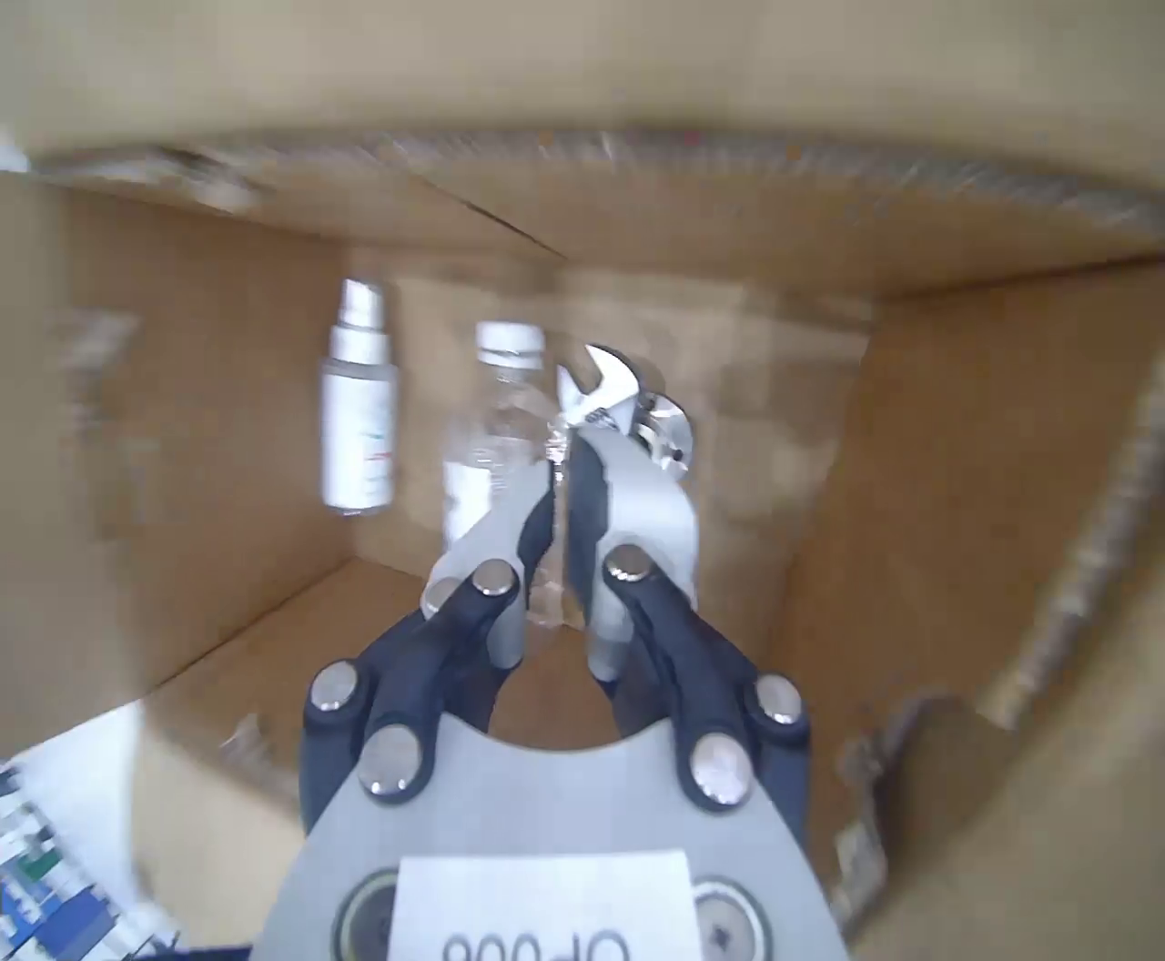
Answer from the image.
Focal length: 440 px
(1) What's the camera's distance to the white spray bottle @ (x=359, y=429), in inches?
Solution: Approx. 10.0 inches
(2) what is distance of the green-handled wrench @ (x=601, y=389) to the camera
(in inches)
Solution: Approx. 8.5 inches
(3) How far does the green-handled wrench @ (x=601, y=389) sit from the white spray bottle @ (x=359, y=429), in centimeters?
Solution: Approx. 14.4 centimeters
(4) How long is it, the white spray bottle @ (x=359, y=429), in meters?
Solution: Approx. 0.139 meters
